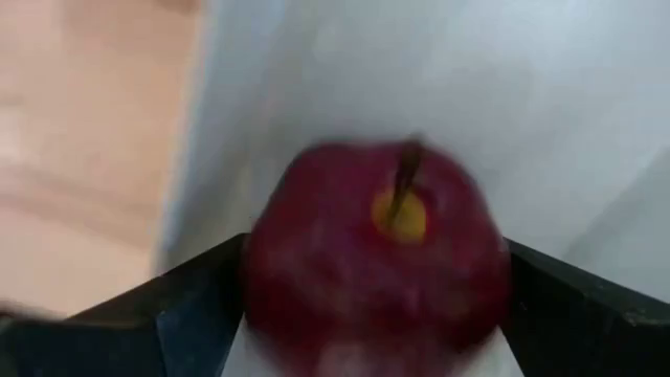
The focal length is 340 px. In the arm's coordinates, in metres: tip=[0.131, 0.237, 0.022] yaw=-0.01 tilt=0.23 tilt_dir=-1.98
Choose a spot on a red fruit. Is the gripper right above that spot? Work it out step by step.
Red fruit: at (378, 257)
Where the gripper would land: (367, 247)
Error right in the image: about 0.002 m
Error up in the image: about 0.020 m, after correcting for the viewing angle (in raw pixels, the point is below the landing spot)
Image right, in the arm's axes = (cos(yaw), sin(yaw)) = (cos(-0.01), sin(-0.01)) = (1.000, -0.010)
Image up, in the arm's axes = (-sin(yaw), cos(yaw)) = (0.010, 1.000)
Move = error right * image right + error up * image up = 0.002 * (1.000, -0.010) + 0.020 * (0.010, 1.000) = (0.002, 0.020) m
New position = tip + move = (0.131, 0.237) + (0.002, 0.020) = (0.133, 0.257) m
Length of the move = sqrt(0.002^2 + 0.020^2) = 0.02010 m
Lined up (within 0.02 m)? 0.02010 >= 0.02, so no
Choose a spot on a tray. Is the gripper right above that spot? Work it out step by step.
Tray: at (313, 72)
Where the gripper would land: (367, 247)
Error right in the image: about -0.020 m
Error up in the image: about 0.045 m
Image right, in the arm's axes = (cos(yaw), sin(yaw)) = (cos(-0.01), sin(-0.01)) = (1.000, -0.010)
Image up, in the arm's axes = (-sin(yaw), cos(yaw)) = (0.010, 1.000)
Move = error right * image right + error up * image up = -0.020 * (1.000, -0.010) + 0.045 * (0.010, 1.000) = (-0.020, 0.045) m
New position = tip + move = (0.131, 0.237) + (-0.020, 0.045) = (0.111, 0.282) m
Length of the move = sqrt((-0.020)^2 + 0.045^2) = 0.049 m
Lined up (within 0.02 m)? 0.049 >= 0.02, so no
